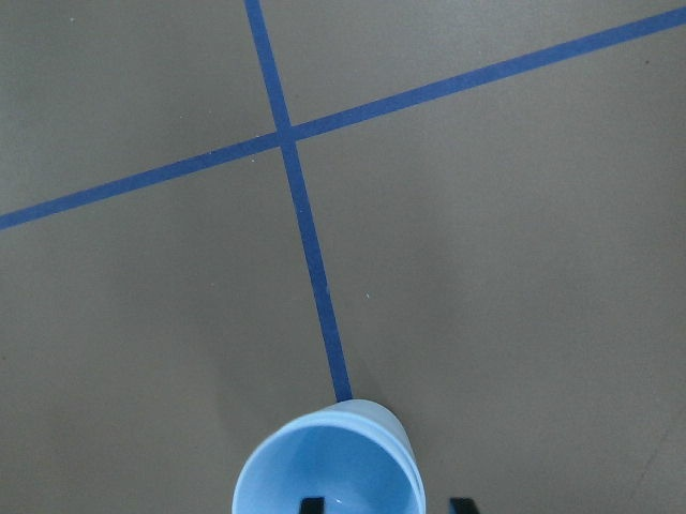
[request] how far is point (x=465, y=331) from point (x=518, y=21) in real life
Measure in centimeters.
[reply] A string stretched from point (x=518, y=21) to point (x=465, y=331) would measure 19.1 centimeters.
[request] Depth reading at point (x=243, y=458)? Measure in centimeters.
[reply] From where the picture was taken, point (x=243, y=458) is about 30.4 centimeters away.
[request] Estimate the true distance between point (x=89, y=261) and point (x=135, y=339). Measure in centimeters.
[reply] The vector from point (x=89, y=261) to point (x=135, y=339) has a length of 6.3 centimeters.
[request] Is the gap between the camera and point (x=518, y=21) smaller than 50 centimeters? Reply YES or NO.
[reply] YES.
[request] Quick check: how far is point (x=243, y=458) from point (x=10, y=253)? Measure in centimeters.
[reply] The Euclidean distance from point (x=243, y=458) to point (x=10, y=253) measures 21.7 centimeters.
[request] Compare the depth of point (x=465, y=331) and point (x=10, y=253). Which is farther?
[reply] Between point (x=10, y=253) and point (x=465, y=331), the one that lies farther from the camera is point (x=10, y=253).
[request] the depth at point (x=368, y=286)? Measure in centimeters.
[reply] The estimated depth of point (x=368, y=286) from the camera is 30.1 centimeters.
